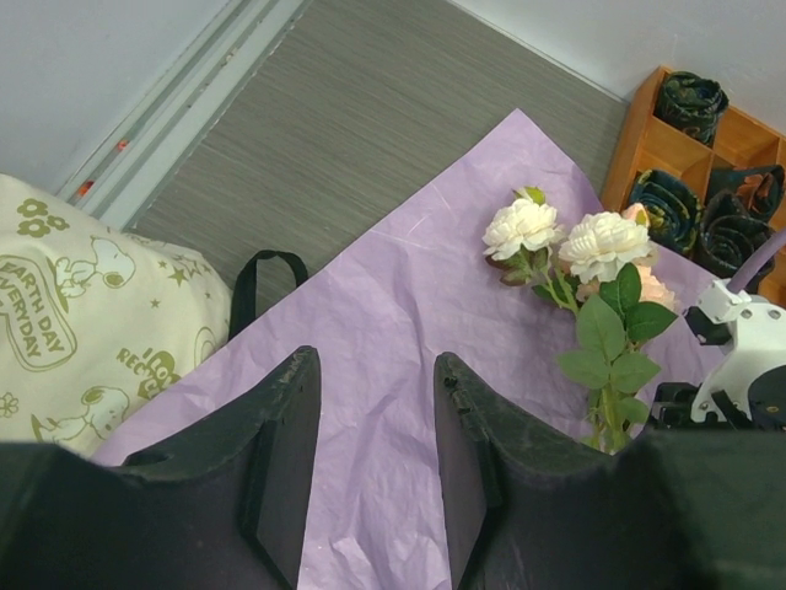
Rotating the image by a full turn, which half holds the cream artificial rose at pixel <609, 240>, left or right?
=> right
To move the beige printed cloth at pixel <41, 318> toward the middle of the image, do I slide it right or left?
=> right
